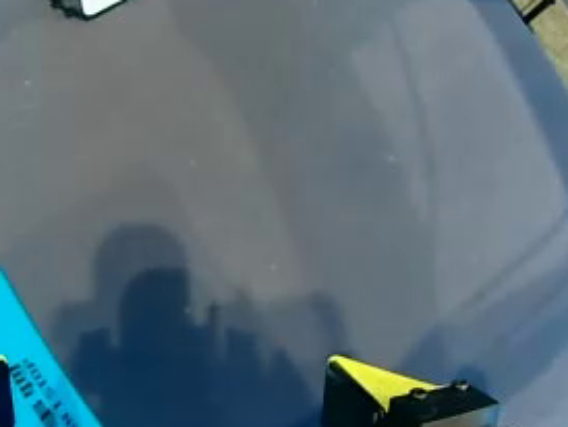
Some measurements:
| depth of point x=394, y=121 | 38.8 cm |
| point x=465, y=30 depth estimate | 44.2 cm |
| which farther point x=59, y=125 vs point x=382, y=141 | point x=382, y=141 |
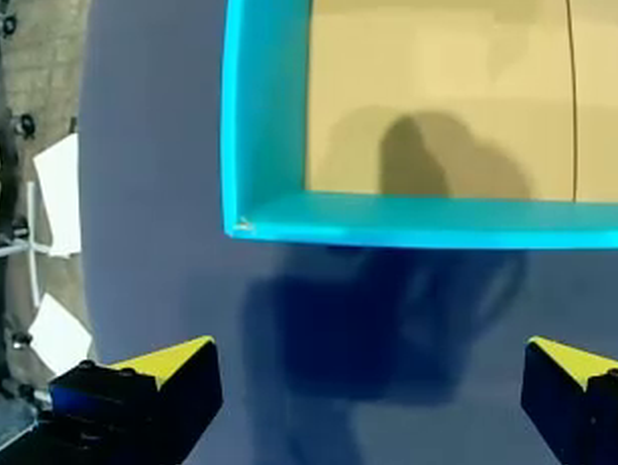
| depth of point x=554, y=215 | 22.2 cm |
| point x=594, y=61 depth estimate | 26.3 cm |
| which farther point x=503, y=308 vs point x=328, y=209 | point x=503, y=308 |
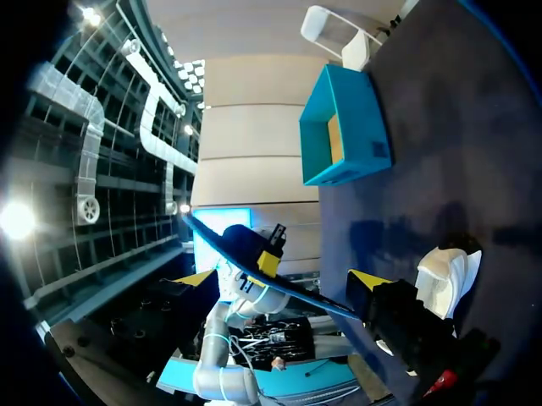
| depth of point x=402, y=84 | 26.5 cm |
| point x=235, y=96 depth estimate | 206.8 cm |
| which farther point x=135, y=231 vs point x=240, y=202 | point x=135, y=231 |
